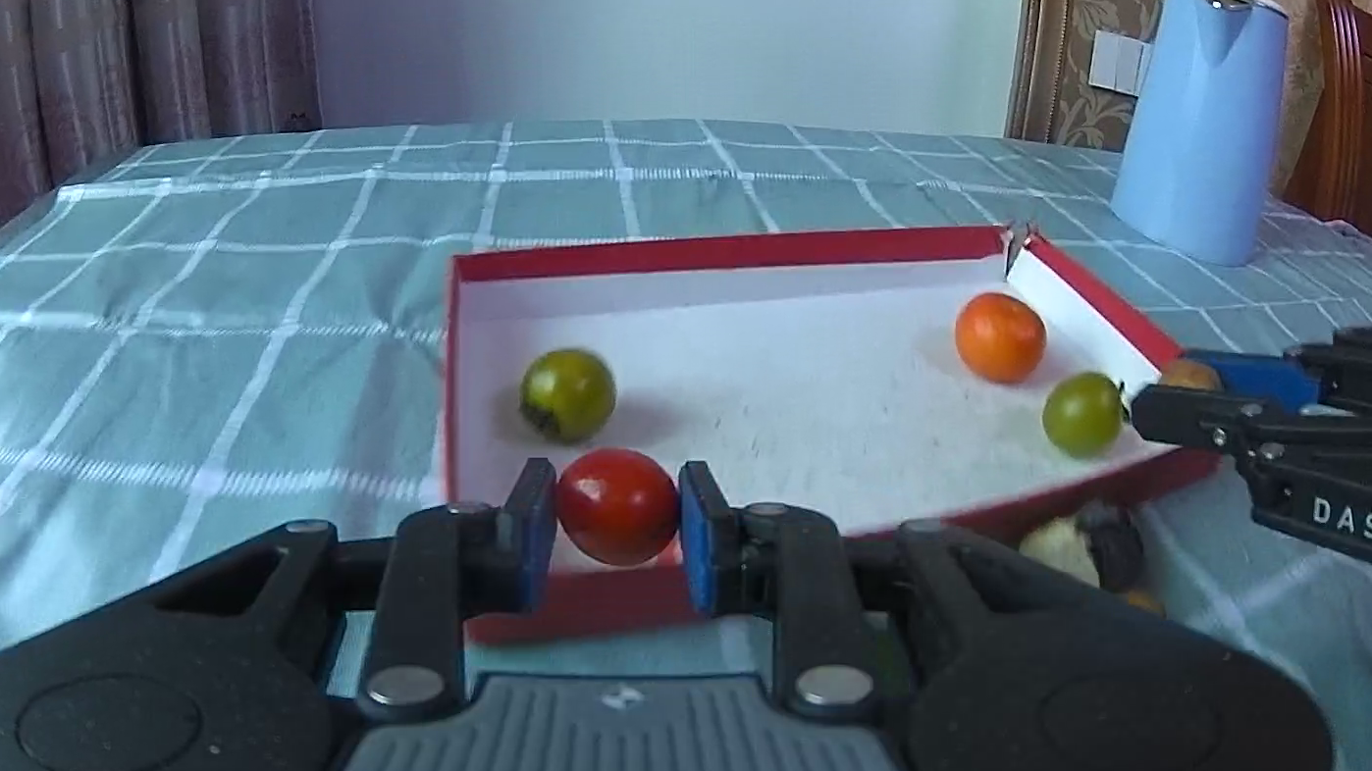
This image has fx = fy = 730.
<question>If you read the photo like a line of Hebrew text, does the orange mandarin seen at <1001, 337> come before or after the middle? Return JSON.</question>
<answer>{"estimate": "before"}</answer>
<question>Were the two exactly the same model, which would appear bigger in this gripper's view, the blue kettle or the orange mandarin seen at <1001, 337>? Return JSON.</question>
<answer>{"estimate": "the orange mandarin"}</answer>
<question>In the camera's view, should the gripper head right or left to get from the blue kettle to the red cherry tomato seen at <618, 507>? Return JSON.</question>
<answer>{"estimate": "left"}</answer>
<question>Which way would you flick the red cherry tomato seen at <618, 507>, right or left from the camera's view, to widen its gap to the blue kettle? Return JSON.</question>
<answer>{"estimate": "left"}</answer>
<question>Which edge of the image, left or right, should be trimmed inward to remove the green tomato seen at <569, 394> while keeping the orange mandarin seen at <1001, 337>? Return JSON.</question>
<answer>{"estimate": "left"}</answer>
